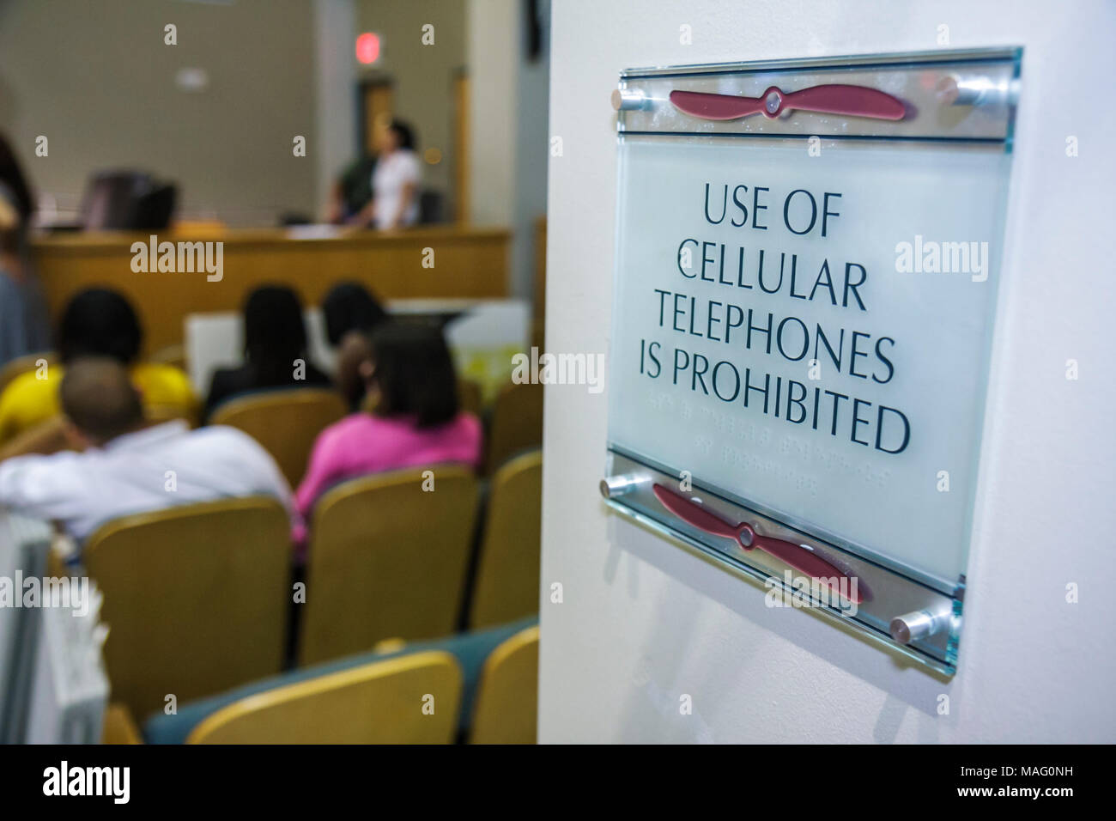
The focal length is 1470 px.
The picture puts the surface at (848, 286) at a depth of 2.32m.
The picture puts the person in pink sweater near (395, 416) at a depth of 5.01m.
The picture puts the surface at (754, 290) at a depth of 2.42m.
The picture puts the surface at (1052, 418) at a depth of 2.18m.
The picture puts the surface at (515, 510) at a depth of 4.80m.
The estimated distance from the surface at (848, 286) to the person in pink sweater near (395, 416) is 2.88m.
